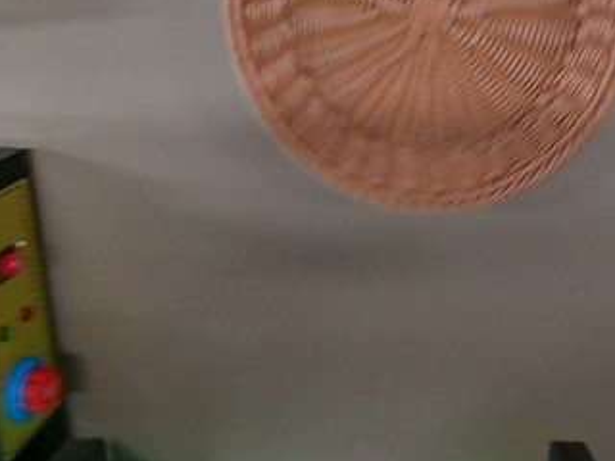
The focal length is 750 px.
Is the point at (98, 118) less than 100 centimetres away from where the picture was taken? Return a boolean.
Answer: true
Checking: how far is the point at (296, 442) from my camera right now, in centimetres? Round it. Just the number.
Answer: 74
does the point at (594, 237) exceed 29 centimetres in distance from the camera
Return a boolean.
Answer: true
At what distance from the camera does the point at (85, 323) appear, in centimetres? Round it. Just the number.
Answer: 73
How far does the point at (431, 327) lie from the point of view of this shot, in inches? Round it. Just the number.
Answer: 26
